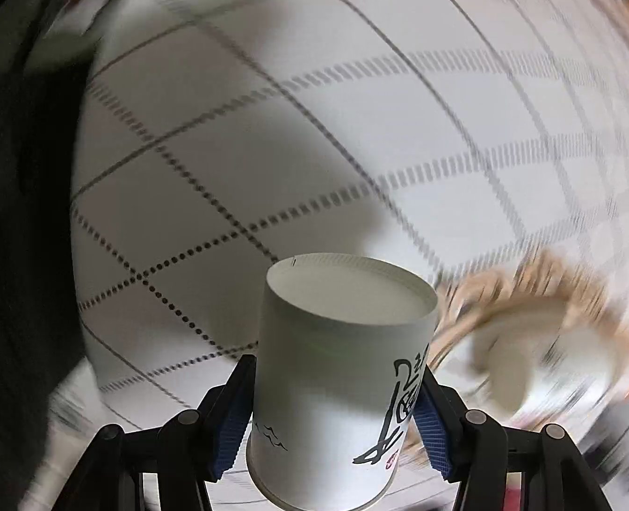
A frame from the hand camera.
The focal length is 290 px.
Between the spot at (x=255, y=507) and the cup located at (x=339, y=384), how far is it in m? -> 0.268 m
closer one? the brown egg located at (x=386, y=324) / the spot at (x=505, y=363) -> No brown egg in view
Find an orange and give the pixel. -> Not in this picture
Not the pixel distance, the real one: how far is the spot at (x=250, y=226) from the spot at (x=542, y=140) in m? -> 0.175 m
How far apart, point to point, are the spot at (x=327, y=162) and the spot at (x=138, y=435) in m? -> 0.129 m
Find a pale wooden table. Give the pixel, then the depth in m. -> Not visible
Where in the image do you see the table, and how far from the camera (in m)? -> (x=285, y=132), 0.119 m
